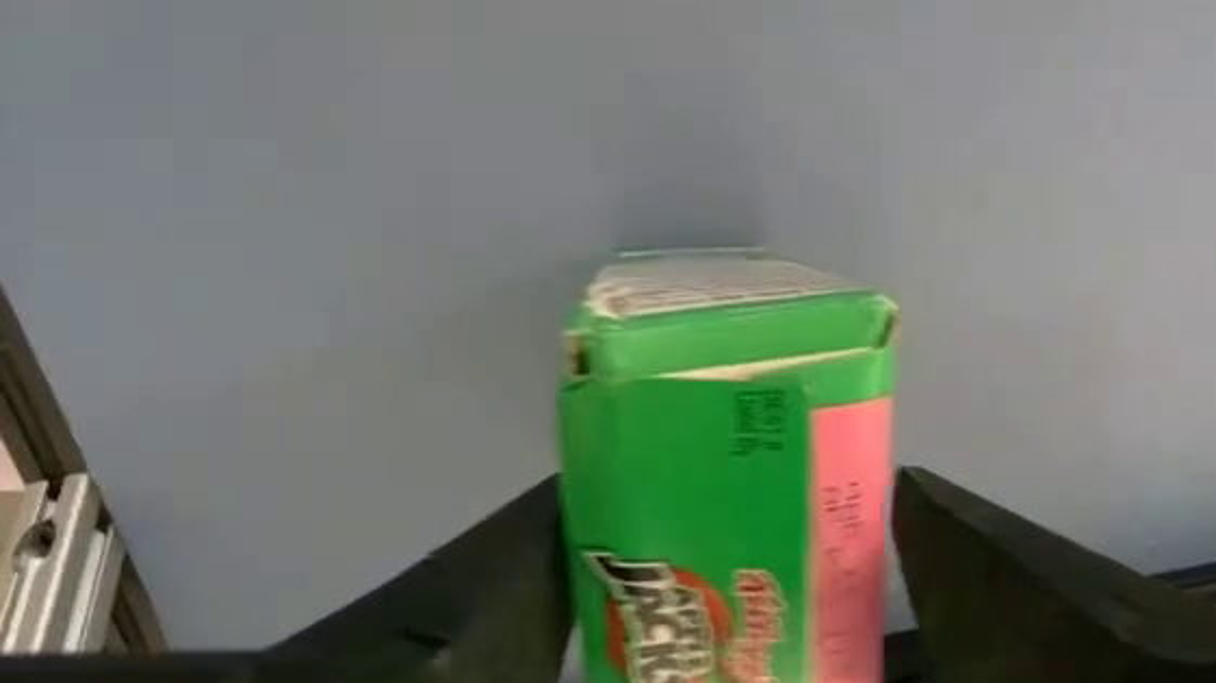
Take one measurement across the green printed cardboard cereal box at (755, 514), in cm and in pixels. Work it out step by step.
Real size ~ 4.1 cm
Edges: (562, 514), (885, 514)
Size in pixels = 885 - 562 = 323 px
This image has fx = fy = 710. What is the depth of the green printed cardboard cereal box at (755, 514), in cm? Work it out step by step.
Depth = focal length * real size / size in pixels = 710 * 4.1 / 323 = 9.0 cm
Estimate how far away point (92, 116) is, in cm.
19.8
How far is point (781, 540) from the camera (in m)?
0.088
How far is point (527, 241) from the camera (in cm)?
20.1
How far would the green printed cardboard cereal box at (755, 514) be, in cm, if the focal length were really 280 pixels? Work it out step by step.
Depth = focal length * real size / size in pixels = 280 * 4.1 / 323 = 3.6 cm
